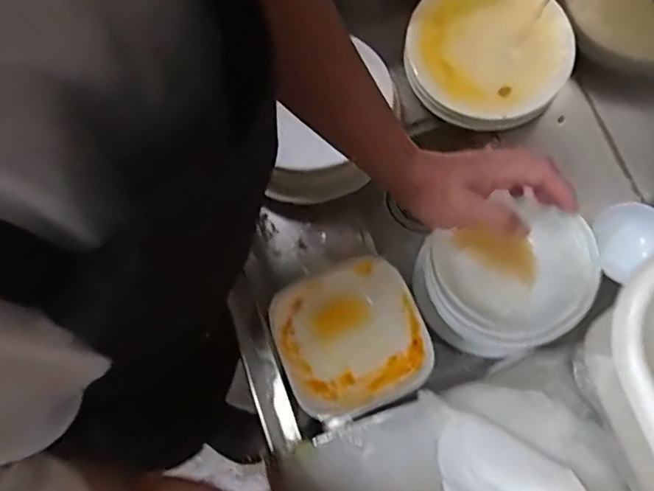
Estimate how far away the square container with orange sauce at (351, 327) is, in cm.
60.0
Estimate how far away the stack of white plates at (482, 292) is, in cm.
70.4
